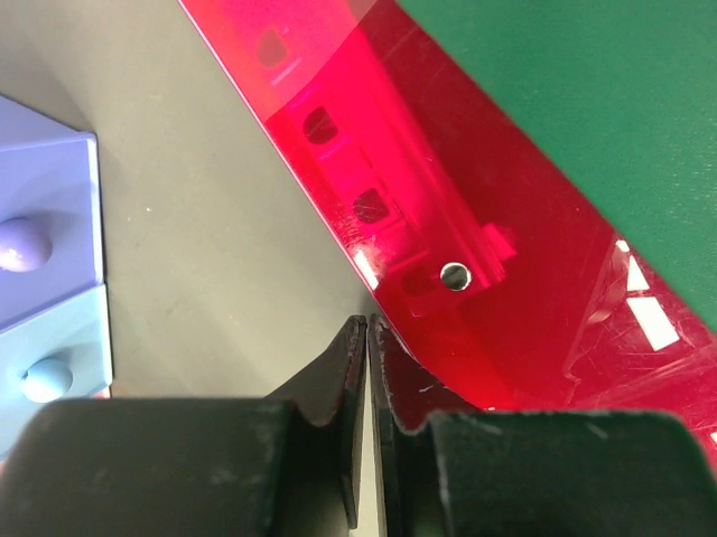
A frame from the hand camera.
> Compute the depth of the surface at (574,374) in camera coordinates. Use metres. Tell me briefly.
The depth of the surface at (574,374) is 0.123 m.
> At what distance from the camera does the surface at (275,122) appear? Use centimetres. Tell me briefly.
Measured from the camera, the surface at (275,122) is 13.2 cm away.
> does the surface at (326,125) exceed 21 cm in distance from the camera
no
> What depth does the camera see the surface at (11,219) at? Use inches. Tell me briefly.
The surface at (11,219) appears at a camera distance of 6.1 in.
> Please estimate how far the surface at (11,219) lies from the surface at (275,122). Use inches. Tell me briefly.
The 3D distance between the surface at (11,219) and the surface at (275,122) comes to 4.1 in.
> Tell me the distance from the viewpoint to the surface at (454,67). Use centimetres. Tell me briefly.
Along the camera's viewing axis, the surface at (454,67) is 10.2 cm out.
